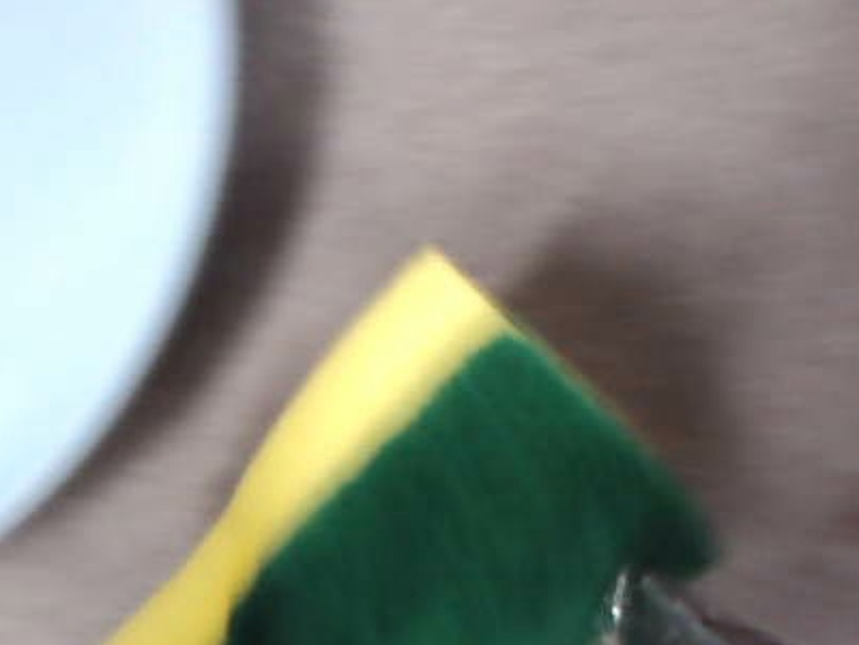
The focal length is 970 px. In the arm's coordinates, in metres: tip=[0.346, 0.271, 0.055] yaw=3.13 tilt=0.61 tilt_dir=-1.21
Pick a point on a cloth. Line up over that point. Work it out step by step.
Cloth: pixel (381, 626)
Where the gripper would land: (288, 592)
Gap right in the picture ≈ 0.012 m
Gap up in the picture ≈ -0.005 m
Picture right, in the arm's axes = (cos(yaw), sin(yaw)) = (cos(3.13), sin(3.13)) = (-1.000, 0.012)
Picture up, in the arm's axes = (-sin(yaw), cos(yaw)) = (-0.012, -1.000)
Move = gap right × picture right + gap up × picture up = 0.012 × (-1.000, 0.012) + (-0.005) × (-0.012, -1.000) = (-0.012, 0.005) m
Goal = tip + move = (0.346, 0.271) + (-0.012, 0.005) = (0.334, 0.276) m
Length of the move = √((-0.012)² + 0.005²) = 0.013 m
Lined up before moving (within 0.02 m)? 0.013 < 0.02, so yes
